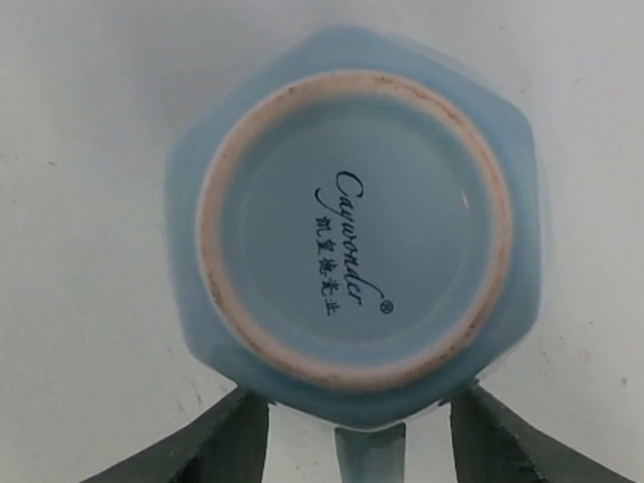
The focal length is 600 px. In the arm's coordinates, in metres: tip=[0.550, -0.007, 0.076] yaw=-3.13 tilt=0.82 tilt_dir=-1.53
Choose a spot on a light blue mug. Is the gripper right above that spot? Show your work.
Light blue mug: at (354, 228)
Spot straight below the gripper: (365, 364)
Error right in the picture ≈ 0.002 m
Error up in the picture ≈ 0.036 m
Picture right, in the arm's axes = (cos(yaw), sin(yaw)) = (cos(-3.13), sin(-3.13)) = (-1.000, -0.012)
Picture up, in the arm's axes = (-sin(yaw), cos(yaw)) = (0.012, -1.000)
Move = error right * picture right + error up * picture up = 0.002 * (-1.000, -0.012) + 0.036 * (0.012, -1.000) = (-0.002, -0.036) m
Target = tip + move = (0.550, -0.007) + (-0.002, -0.036) = (0.548, -0.043) m
Length of the move = sqrt((-0.002)^2 + (-0.036)^2) = 0.036 m
Lined up (within 0.02 m)? 0.036 >= 0.02, so no
